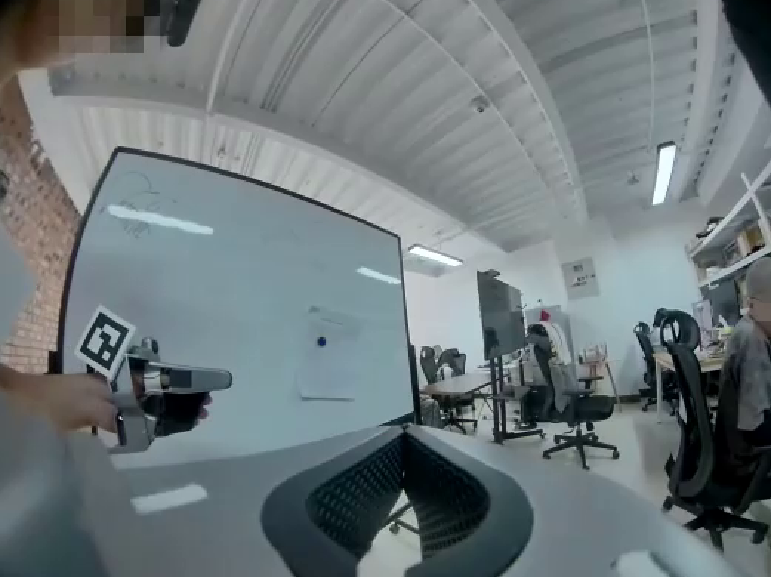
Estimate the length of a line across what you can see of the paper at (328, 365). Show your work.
True size ≈ 30.4 cm
Opposite edges: (326, 399), (333, 312)
Size in pixels = sqrt((333 - 326)^2 + (399 - 312)^2) = 87 px
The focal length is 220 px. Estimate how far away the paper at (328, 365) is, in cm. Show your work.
Distance from the camera = focal length * true size / size in pixels = 220 * 30.4 / 87 = 76.9 cm
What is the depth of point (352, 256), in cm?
89.6
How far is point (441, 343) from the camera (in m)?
4.359
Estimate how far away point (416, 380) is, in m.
1.045
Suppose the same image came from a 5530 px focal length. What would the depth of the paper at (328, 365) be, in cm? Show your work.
Distance from the camera = focal length * true size / size in pixels = 5530 * 30.4 / 87 = 1932.3 cm
